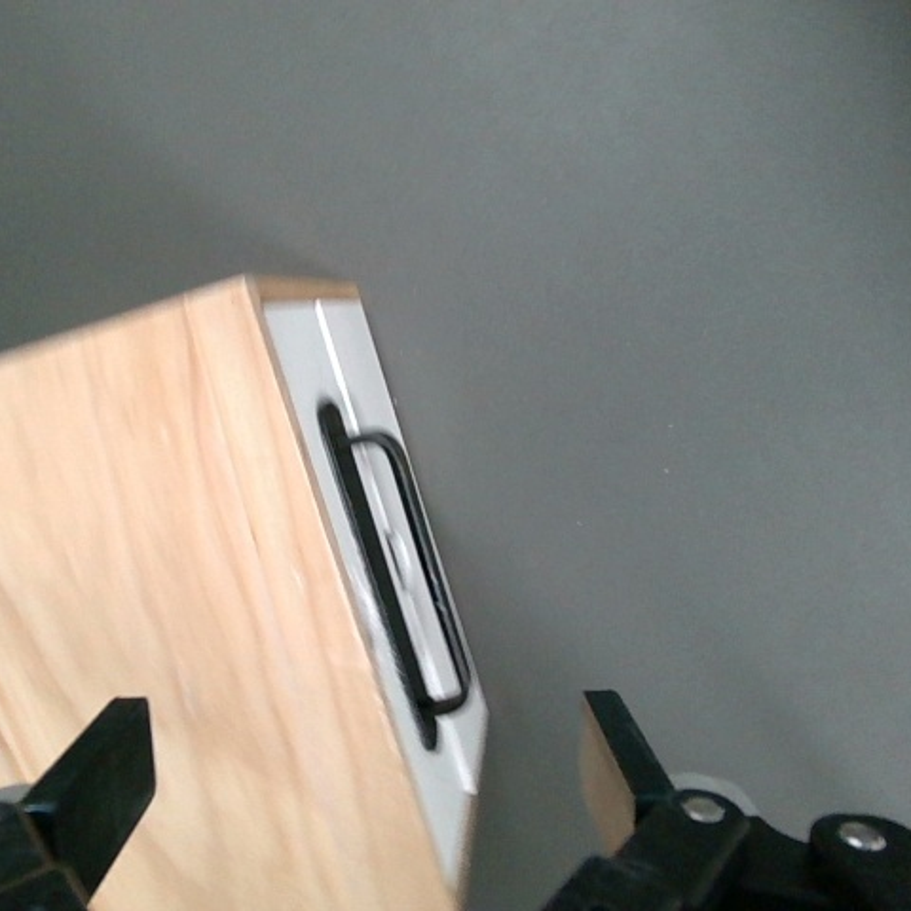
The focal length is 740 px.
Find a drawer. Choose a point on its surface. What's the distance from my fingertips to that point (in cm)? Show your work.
Where the fingertips would meet: pixel (369, 741), depth ≈ 16.4 cm
Drawer: pixel (323, 340), depth ≈ 41.7 cm
Forward = object depth - fingertip depth = 41.7 - 16.4 = 25.3 cm
Right of the fingertips ≈ -4.2 cm
Down from the fingertips ≈ -13.2 cm
Distance = √(forward² + right² + down²) = √(25.3² + (-4.2)² + (-13.2)²) = 28.8 cm
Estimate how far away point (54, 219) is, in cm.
55.5
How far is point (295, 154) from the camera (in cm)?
51.5
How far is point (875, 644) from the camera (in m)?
0.523
